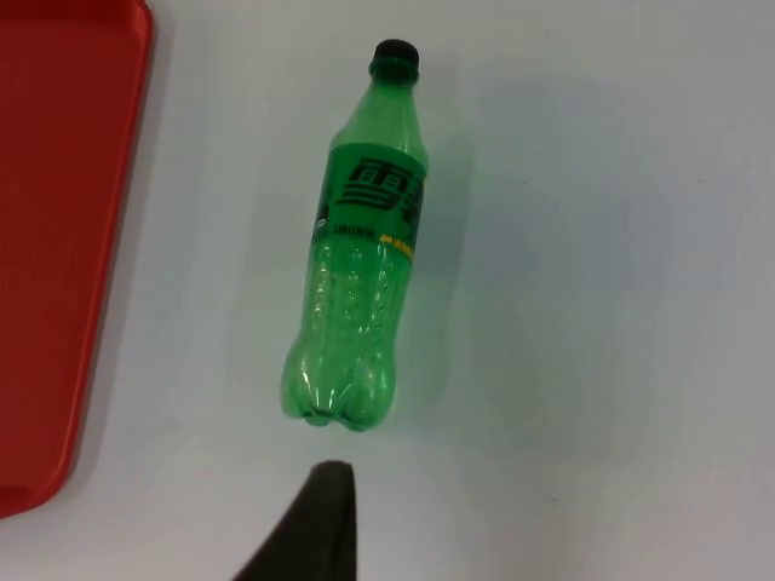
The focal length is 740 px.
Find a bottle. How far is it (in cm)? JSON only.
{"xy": [340, 363], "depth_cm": 39.2}
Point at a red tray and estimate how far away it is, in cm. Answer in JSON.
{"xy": [74, 55], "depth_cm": 51.7}
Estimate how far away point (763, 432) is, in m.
0.42
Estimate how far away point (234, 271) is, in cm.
46.7
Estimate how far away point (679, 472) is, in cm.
41.9
